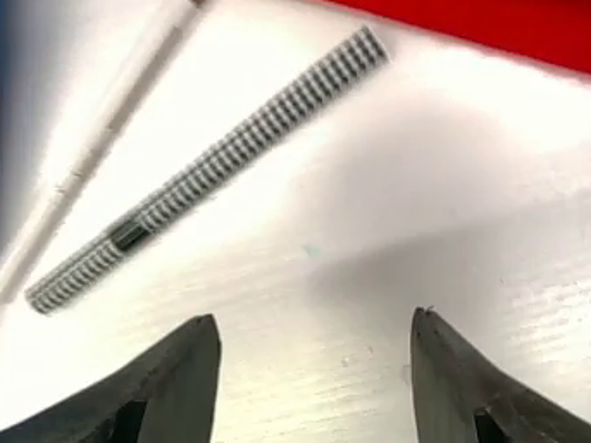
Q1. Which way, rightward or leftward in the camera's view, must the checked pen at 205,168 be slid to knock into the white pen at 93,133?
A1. leftward

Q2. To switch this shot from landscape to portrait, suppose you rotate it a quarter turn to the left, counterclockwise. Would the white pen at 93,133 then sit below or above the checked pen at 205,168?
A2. below

